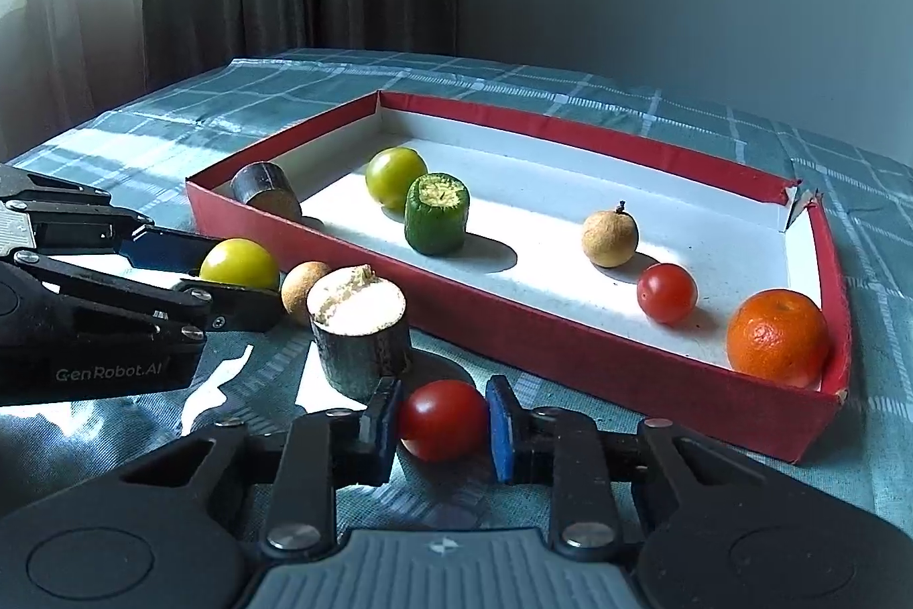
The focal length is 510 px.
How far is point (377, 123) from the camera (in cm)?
37.9
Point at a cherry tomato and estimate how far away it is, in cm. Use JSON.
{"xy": [446, 416], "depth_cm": 12.8}
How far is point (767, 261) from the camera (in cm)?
24.1
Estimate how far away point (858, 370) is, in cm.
17.0
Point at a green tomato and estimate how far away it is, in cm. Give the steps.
Location: (393, 168)
Edges: (376, 199), (410, 149)
Span in pixels = √((410 - 376)² + (199 - 149)²) = 60 px
True span ≈ 3.3 cm
Distance = focal length · true span / span in pixels = 510 · 3.3 / 60 = 28.1 cm
